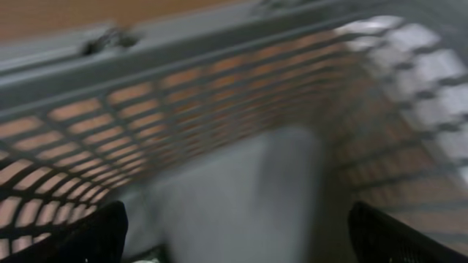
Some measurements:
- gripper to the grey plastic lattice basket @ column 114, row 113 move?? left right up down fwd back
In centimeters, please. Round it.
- 9 cm left, 1 cm up and 9 cm forward.
